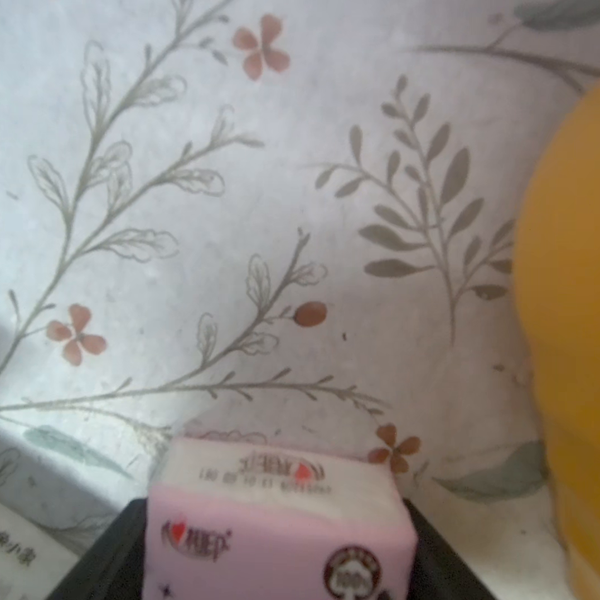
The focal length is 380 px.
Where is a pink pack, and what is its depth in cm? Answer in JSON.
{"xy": [281, 540], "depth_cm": 7.2}
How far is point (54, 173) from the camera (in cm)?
8.7
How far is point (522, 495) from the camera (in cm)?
9.5
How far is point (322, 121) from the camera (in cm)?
8.3
